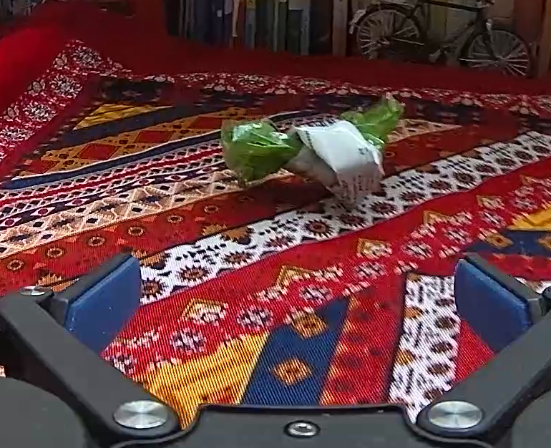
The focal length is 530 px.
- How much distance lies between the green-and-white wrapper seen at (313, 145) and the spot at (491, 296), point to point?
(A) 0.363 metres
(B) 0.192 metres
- (B) 0.192 metres
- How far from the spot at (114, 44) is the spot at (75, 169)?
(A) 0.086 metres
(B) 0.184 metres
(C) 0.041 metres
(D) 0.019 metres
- (B) 0.184 metres
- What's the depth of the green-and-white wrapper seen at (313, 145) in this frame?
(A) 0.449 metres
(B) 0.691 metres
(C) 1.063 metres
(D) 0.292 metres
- (D) 0.292 metres
